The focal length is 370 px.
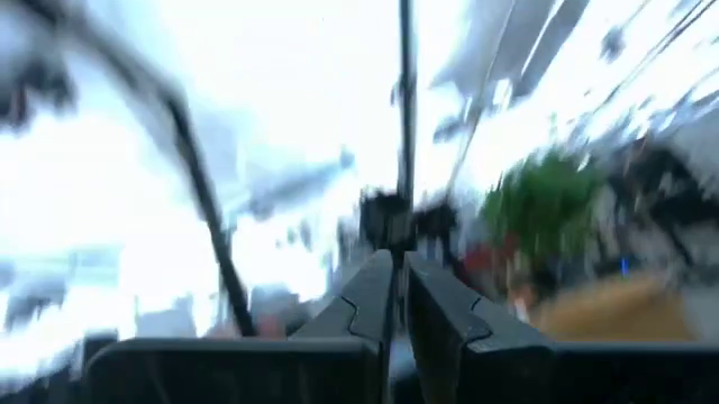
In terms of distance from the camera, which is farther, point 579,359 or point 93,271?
point 93,271

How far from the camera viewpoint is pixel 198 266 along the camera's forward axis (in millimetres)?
2578

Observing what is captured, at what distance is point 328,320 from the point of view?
2.55 inches

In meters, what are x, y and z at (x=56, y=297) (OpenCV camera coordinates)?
(-2.001, 0.613, 2.347)

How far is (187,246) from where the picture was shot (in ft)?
8.472

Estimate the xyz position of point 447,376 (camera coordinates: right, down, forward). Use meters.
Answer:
(0.017, 0.034, 0.071)

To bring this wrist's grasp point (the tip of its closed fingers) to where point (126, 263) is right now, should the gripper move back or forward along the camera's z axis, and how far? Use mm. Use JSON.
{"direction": "forward", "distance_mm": 2367}

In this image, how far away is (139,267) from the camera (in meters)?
2.496

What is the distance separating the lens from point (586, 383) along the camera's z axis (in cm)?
3.8

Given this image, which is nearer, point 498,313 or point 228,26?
point 498,313

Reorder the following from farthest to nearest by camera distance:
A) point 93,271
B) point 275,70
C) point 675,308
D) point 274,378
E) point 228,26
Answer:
point 93,271, point 275,70, point 228,26, point 675,308, point 274,378

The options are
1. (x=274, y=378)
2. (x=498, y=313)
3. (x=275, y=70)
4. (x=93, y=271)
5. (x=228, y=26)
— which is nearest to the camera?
(x=274, y=378)

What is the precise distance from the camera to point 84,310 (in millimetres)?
2371

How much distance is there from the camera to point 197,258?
2.587 metres

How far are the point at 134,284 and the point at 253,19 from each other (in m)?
1.993

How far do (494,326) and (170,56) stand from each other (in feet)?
5.708

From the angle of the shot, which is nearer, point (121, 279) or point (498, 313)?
point (498, 313)

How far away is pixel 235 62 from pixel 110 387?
69.75 inches

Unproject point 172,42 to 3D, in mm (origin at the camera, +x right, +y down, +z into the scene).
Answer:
(-755, -642, 1426)

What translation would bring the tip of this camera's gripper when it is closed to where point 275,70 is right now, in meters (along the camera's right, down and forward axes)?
(-0.420, -0.648, 1.591)

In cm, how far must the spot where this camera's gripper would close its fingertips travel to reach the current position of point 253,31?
164.1

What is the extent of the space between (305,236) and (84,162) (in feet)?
5.012

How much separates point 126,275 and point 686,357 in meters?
2.979

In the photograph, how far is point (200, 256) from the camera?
259.2cm

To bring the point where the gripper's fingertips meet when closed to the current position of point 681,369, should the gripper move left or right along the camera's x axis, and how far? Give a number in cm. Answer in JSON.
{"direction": "right", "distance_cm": 2.0}

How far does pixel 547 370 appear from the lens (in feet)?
0.142

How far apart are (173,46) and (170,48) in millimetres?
18
